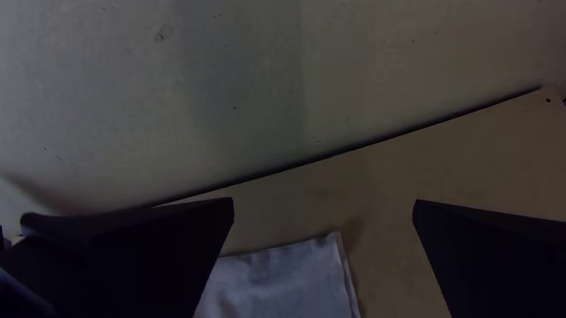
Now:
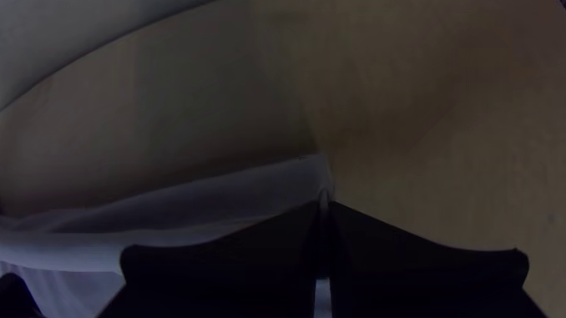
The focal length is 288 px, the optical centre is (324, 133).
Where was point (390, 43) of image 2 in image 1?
[411, 209]
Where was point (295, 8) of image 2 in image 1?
[334, 183]
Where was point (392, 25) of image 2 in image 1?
[413, 191]
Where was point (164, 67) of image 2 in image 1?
[231, 230]
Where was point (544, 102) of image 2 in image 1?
hidden
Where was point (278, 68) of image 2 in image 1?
[323, 238]
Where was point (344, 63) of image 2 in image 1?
[374, 232]
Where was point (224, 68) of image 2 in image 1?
[280, 237]
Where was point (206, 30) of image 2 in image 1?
[263, 201]
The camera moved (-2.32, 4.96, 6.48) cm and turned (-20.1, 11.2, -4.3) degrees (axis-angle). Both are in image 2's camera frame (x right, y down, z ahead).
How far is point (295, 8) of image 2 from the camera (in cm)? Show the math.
Match in image 1: (334, 183)
Lens distortion: too large to triangulate
Estimated depth ≈ 21.7 cm
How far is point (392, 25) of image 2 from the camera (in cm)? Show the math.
Match in image 1: (413, 191)
Lens distortion: too large to triangulate
Estimated depth ≈ 21.0 cm
